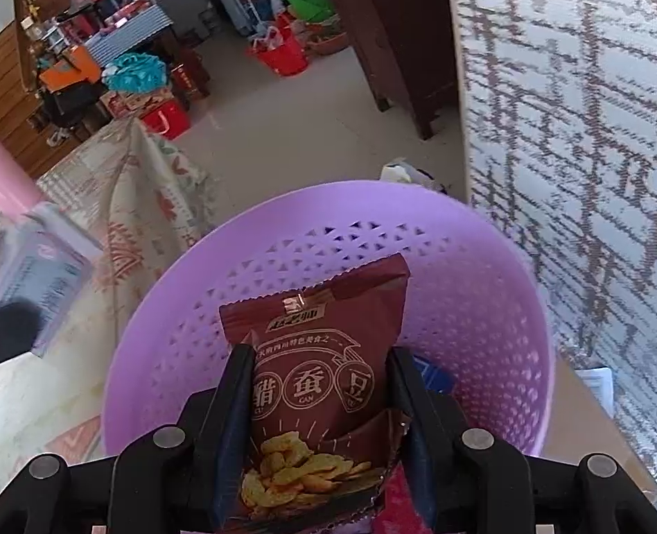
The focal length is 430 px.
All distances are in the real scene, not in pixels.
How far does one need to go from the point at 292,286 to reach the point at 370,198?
85 mm

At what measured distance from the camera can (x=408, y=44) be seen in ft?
4.137

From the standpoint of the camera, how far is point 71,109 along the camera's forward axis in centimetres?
221.6

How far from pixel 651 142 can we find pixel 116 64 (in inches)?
109.24

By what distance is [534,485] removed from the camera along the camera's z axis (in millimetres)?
68

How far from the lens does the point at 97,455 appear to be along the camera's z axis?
0.203 meters

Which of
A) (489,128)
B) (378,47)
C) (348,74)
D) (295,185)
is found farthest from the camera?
(348,74)

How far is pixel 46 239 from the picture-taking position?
0.435 ft

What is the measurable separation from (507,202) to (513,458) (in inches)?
16.86

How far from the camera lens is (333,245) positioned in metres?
0.270

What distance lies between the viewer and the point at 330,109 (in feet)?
6.467

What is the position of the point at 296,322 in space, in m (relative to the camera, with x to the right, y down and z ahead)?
(-0.009, 0.016, 0.120)

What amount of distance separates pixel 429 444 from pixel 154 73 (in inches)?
107.08

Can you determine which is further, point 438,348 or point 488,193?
point 488,193

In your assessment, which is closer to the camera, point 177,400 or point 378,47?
point 177,400

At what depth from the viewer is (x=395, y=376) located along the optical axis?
102mm

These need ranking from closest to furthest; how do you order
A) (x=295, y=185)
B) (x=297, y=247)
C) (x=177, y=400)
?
(x=177, y=400) → (x=297, y=247) → (x=295, y=185)

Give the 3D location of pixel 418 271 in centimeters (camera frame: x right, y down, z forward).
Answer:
(5.6, 0.3, 26.0)

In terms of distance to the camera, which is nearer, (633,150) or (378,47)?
(633,150)

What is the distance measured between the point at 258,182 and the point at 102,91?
1.534m

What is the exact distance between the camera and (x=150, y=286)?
0.337 meters

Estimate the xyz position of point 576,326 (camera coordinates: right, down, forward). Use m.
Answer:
(0.279, 0.069, 0.418)

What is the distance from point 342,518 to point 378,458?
18 mm
